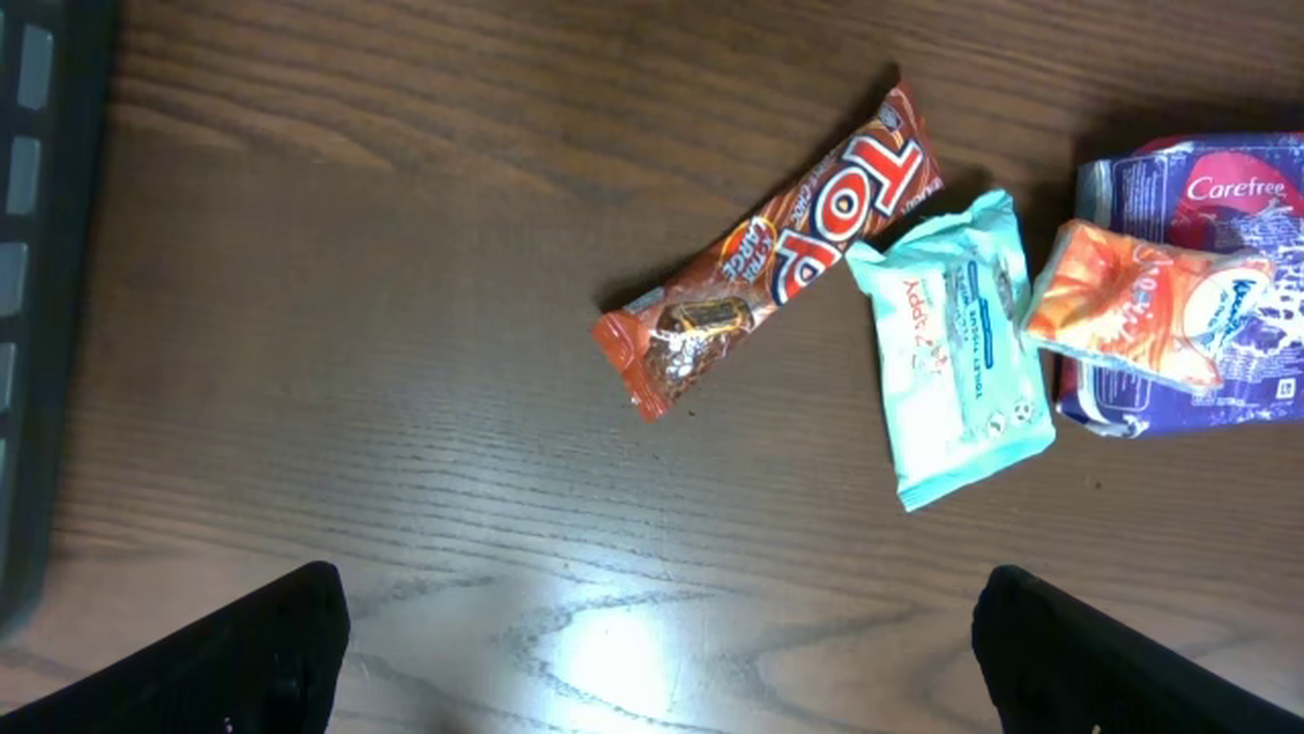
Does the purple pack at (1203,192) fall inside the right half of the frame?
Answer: yes
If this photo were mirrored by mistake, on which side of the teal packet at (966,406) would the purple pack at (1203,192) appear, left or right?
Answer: left
